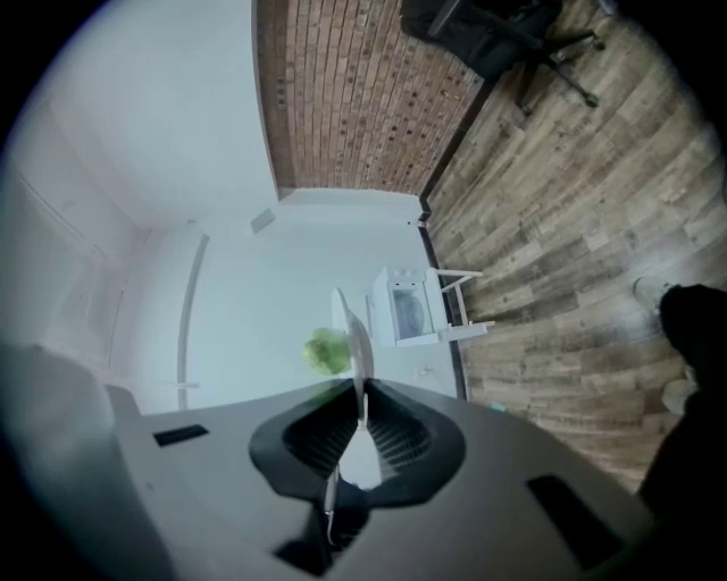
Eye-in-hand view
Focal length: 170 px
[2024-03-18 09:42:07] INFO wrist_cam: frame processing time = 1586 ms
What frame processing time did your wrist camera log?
The logged frame processing time was 1586 ms.
Which is the more faraway one, the spot at (499, 359) or the spot at (341, 190)?
That would be the spot at (341, 190).
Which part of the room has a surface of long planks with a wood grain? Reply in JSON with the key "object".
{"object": "floor"}
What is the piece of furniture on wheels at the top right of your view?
It is an office chair.
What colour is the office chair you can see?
Black
i need the depth for the spot located at (326, 352)
It's 0.1 m away.
Depth reading at the spot at (293, 247)?
Its depth is about 1.3 m.
